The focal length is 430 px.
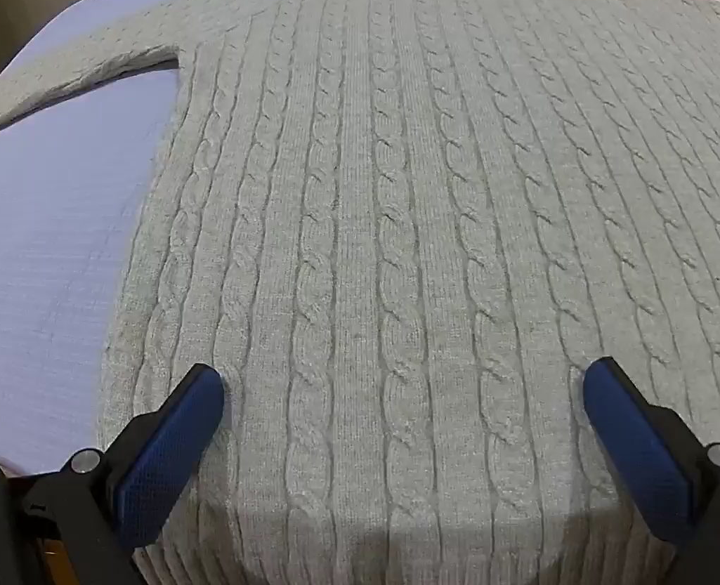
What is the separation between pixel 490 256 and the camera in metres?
0.14

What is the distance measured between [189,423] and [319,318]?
5.0 centimetres

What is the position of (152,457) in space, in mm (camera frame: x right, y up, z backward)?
(-46, -37, -83)

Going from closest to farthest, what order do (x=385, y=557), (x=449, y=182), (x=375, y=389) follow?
(x=385, y=557) < (x=375, y=389) < (x=449, y=182)

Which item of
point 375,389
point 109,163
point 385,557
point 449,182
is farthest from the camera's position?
point 109,163

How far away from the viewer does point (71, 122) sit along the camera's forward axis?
0.22m

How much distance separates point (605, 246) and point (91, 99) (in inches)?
12.13

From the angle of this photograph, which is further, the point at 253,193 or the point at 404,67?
the point at 404,67

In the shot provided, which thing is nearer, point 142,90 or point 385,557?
point 385,557

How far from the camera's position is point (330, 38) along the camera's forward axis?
21.6 cm

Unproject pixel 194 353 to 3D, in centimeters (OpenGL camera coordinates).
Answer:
(-5.1, -2.0, -12.7)

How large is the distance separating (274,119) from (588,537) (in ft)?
0.64

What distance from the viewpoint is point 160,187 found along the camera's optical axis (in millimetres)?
163

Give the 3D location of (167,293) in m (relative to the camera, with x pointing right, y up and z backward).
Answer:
(-0.066, -0.002, -0.139)

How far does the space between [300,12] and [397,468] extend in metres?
0.27

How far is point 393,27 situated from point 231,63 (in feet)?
0.32

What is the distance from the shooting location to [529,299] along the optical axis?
0.412 ft

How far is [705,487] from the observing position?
0.186 feet

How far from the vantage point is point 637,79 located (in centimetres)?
18.1

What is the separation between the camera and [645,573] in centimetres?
8.2

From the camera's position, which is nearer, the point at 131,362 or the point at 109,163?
the point at 131,362

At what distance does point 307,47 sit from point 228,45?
5.4cm

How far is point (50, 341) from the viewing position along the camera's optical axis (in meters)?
0.14
